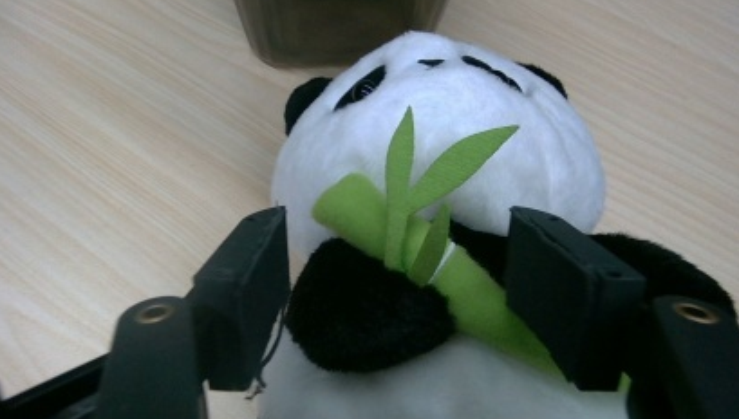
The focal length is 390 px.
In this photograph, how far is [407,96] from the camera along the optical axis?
120mm

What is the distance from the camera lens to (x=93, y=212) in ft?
0.697

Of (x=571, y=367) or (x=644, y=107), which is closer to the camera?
(x=571, y=367)

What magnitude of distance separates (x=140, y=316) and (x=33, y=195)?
21.4cm

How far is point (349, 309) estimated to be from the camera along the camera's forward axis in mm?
105

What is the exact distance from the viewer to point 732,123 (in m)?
0.281

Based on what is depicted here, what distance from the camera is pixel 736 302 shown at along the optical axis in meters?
0.220

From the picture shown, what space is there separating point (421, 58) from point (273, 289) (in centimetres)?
9.6

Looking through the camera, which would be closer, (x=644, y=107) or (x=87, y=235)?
(x=87, y=235)

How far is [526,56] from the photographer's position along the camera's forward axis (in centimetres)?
29.1

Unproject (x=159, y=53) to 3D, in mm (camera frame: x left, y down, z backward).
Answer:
(142, -106, -261)

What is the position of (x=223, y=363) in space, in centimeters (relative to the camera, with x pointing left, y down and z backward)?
(2.6, 2.7, -6.9)

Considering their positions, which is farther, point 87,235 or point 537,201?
point 87,235

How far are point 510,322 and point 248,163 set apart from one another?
184 mm

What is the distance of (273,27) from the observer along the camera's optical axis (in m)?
0.228

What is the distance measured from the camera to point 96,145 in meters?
0.229

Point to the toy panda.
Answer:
(434,172)

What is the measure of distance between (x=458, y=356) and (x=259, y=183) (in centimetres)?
16.4
